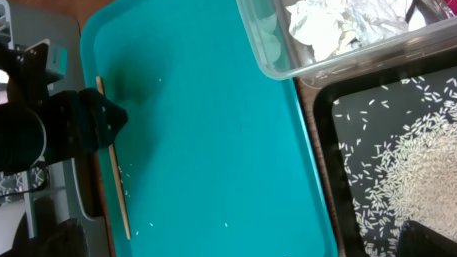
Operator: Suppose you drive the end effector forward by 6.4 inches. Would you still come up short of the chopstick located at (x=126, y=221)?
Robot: Yes
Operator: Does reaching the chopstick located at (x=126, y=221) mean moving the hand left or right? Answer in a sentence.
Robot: Relative to my fingers, the chopstick located at (x=126, y=221) is on my left.
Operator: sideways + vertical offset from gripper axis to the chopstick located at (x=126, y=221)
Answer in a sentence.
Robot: To line the gripper up with the chopstick located at (x=126, y=221) in its own frame, it should move 6.3 inches to the left and 9.8 inches down.
